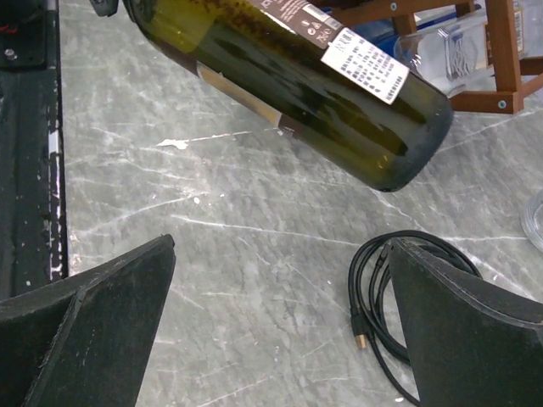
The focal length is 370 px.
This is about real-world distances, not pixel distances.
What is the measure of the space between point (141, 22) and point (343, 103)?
133 mm

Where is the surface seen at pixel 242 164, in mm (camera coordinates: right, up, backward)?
(-35, 48, -451)

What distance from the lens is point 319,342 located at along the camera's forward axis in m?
0.362

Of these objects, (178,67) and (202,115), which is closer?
(202,115)

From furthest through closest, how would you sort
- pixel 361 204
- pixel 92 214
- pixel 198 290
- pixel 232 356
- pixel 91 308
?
pixel 361 204 > pixel 92 214 > pixel 198 290 > pixel 232 356 > pixel 91 308

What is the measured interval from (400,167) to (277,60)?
9.2 cm

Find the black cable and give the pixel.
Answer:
(389, 288)

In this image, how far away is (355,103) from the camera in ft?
0.658

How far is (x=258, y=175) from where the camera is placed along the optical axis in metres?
0.446

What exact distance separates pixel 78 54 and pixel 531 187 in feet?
2.115

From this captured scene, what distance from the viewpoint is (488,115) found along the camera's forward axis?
0.544 meters

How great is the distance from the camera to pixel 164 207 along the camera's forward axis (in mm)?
413

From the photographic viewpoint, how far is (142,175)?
42.9cm

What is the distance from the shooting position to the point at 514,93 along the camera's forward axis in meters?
0.321

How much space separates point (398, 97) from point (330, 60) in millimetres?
42

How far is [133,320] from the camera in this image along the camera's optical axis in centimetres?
11.6

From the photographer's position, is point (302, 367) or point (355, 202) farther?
point (355, 202)

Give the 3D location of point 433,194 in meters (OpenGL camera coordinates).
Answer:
(0.208, 0.011, -0.462)
